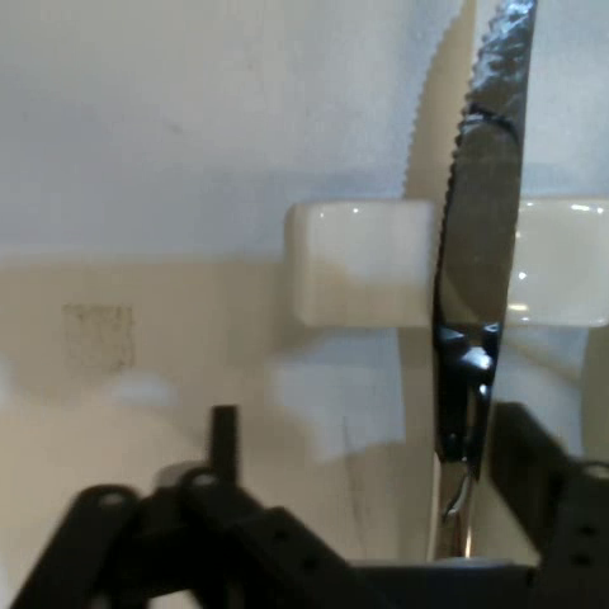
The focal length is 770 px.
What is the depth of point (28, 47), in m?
0.20
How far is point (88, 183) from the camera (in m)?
0.20
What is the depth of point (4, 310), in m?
0.21
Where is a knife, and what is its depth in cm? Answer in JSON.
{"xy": [478, 231], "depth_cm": 17.7}
